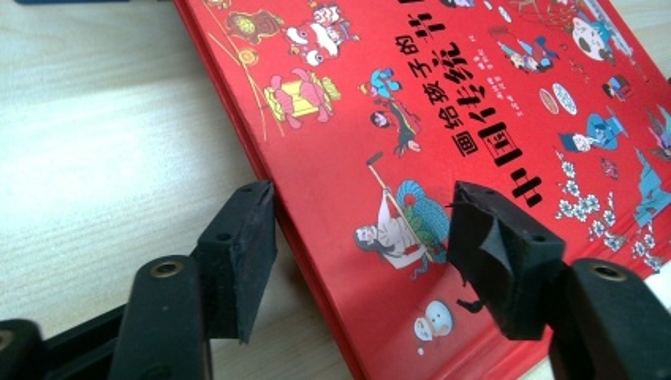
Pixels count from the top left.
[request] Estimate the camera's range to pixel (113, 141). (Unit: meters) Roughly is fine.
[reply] It's roughly 0.12m from the lens.
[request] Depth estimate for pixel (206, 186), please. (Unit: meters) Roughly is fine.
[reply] I'd say 0.13m.
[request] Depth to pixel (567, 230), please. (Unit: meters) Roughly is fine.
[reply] About 0.14m from the camera.
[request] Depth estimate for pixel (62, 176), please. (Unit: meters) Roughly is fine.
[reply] It's about 0.11m away.
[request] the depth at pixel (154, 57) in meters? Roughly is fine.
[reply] It's roughly 0.14m from the lens.
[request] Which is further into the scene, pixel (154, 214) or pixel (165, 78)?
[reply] Pixel (165, 78) is the farther one.
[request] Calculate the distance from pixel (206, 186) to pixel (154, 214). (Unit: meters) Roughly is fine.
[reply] Roughly 0.02m.
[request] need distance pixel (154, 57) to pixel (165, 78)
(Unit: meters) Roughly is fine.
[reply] Roughly 0.01m in a straight line.
